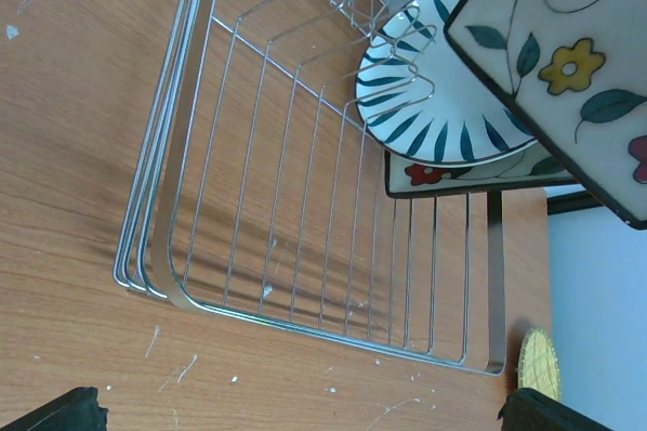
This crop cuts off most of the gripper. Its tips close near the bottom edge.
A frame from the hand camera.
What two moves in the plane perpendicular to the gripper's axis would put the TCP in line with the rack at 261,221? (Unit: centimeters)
Go 3.2cm to the left and 3.9cm down.
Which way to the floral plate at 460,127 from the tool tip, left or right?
Right, judging by the image.
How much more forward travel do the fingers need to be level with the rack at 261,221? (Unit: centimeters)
Looks like 24.2cm.
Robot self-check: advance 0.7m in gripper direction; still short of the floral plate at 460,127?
No
